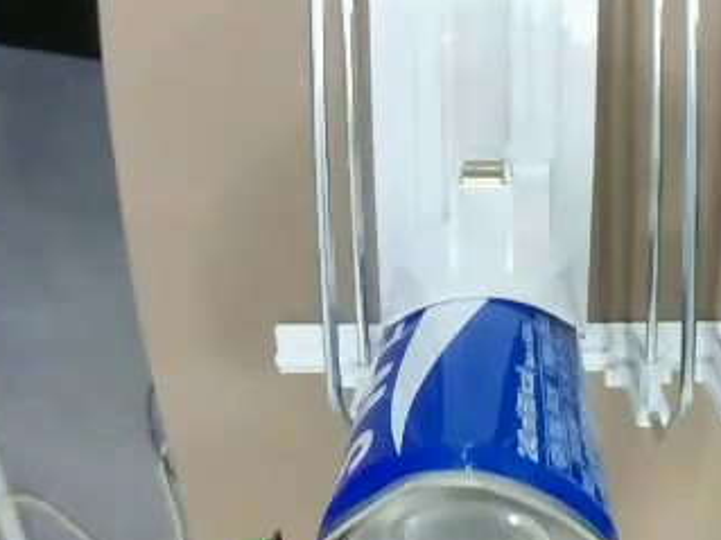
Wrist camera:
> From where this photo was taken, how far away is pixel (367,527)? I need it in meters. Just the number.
0.121
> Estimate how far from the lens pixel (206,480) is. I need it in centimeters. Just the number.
29.6
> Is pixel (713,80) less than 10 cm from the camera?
No.
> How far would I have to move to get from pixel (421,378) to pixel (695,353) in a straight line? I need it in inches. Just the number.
5.3
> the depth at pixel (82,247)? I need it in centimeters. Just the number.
130.0
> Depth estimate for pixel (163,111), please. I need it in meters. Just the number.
0.253
